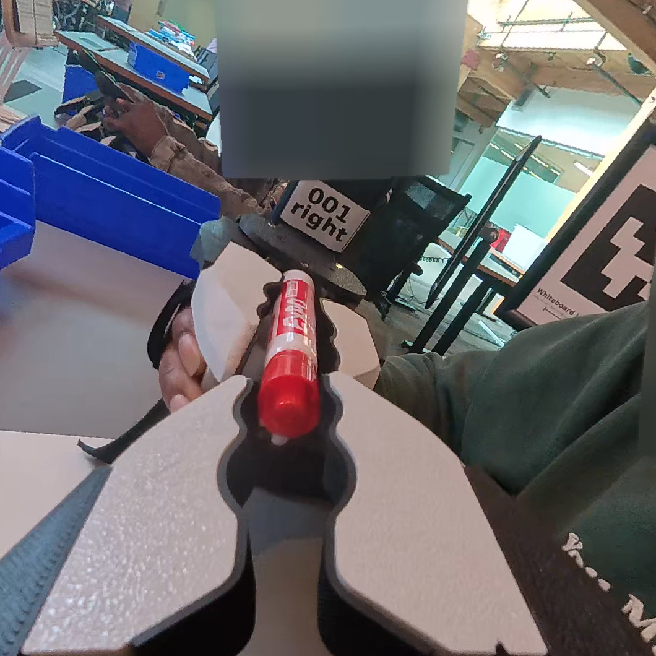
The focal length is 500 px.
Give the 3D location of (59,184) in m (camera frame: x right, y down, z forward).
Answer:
(-0.309, -0.156, 0.585)

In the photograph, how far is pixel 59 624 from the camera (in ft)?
0.187

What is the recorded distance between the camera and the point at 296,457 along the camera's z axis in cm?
37.6

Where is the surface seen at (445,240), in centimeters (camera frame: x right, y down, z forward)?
(74.3, -51.5, 346.5)

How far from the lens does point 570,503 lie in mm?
321

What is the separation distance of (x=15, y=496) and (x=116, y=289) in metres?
0.315

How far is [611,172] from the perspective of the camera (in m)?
0.780

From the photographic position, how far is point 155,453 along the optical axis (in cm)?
9.2

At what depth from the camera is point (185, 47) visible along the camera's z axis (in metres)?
5.424

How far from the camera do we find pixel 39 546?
69mm

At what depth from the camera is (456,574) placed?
0.230 feet

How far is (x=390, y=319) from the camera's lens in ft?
12.489

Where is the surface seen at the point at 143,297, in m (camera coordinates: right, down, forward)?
(-0.205, -0.028, 0.549)
